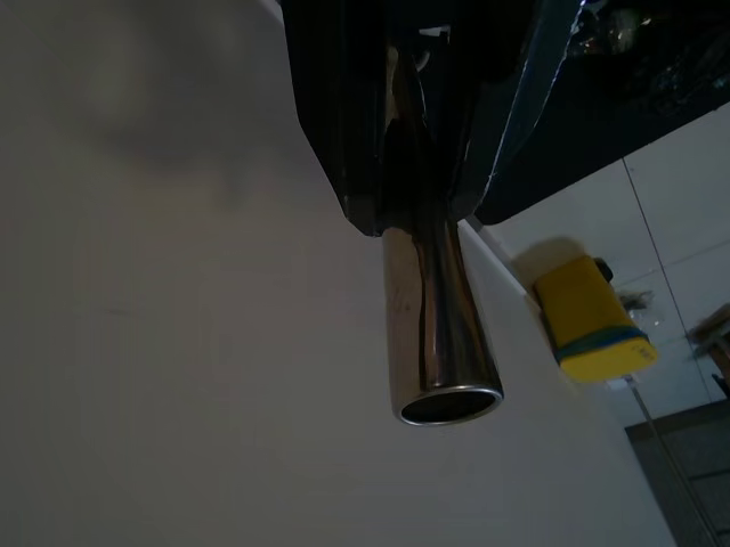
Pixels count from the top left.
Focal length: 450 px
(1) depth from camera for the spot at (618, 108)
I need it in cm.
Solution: about 88.6 centimeters
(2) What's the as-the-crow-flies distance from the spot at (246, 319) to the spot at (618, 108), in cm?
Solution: about 88.3 centimeters
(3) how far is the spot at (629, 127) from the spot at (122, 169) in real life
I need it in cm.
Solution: about 96.6 centimeters
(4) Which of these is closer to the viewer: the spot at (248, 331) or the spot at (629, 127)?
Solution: the spot at (248, 331)
